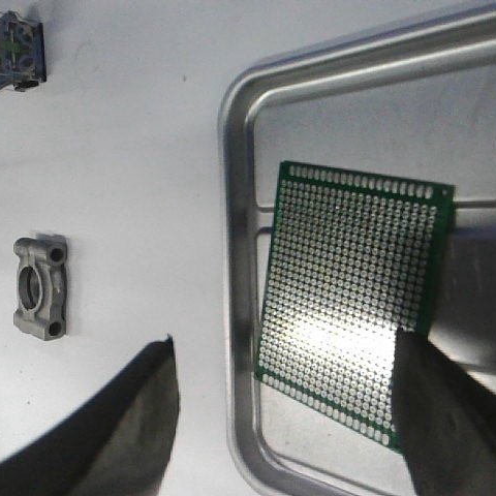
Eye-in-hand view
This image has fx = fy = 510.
[request] Is the tray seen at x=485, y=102 located at the right of the gripper, in this picture? Return a boolean.
[reply] true
[request] What's the distance from my viewpoint to the tray? Answer in a sentence.
[reply] It's 13.2 cm away.
[request] To line the tool tip up with the tray, do you move up or down in the image? Answer in a sentence.
[reply] Move up in the image.
